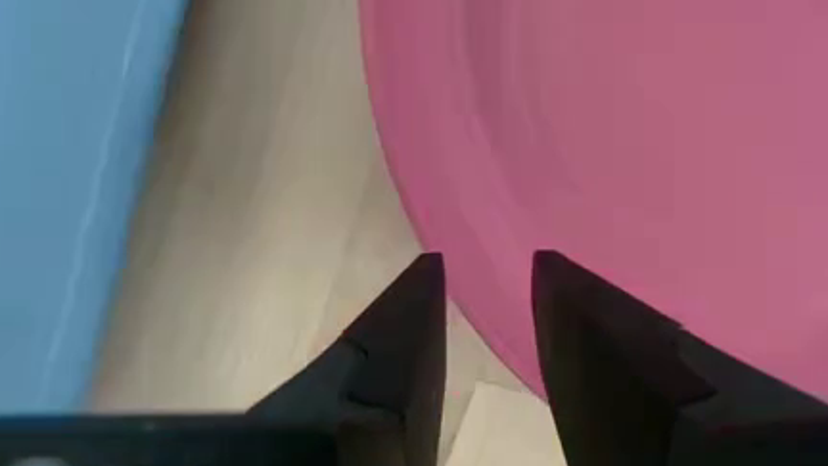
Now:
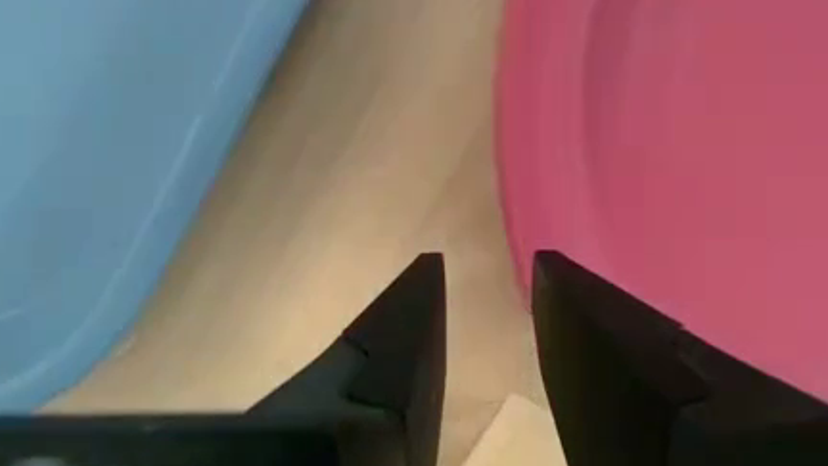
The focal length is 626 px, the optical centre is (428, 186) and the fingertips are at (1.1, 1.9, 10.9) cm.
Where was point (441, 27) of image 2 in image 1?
[319, 42]
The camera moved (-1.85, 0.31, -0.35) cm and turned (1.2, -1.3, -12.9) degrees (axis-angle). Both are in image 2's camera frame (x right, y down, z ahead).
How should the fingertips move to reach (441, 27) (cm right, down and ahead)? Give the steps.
In image 1: (319, 42)
Lens distortion: small
Without the rotation = (319, 42) rotated by (-1.2, 1.3, 12.9) degrees = (367, 37)
Disparity in x = 367 - 441 = -74 px
Pixels from centre = 367 - 428 = -61 px
Depth = (focal length * move right - pixels from centre * move ahead) / disparity = (626 * (-1.85) - (-61) * (-0.35)) / (-74) = (-1158.1 - 21.35) / (-74) = -1179.45 / (-74) = 15.9 cm
Right of the camera = (x - centre x) * depth / focal length = (441 - 428) * 15.9 / 626 = 0.3 cm
Down from the camera = (y - centre y) * depth / focal length = (27 - 186) * 15.9 / 626 = -4.0 cm
From the fingertips = (right, down, depth) - fingertips = (0.3, -4.0, 15.9) - (1.1, 1.9, 10.9) = (-0.8, -5.9, 5.0) cm
Between the fingers? no
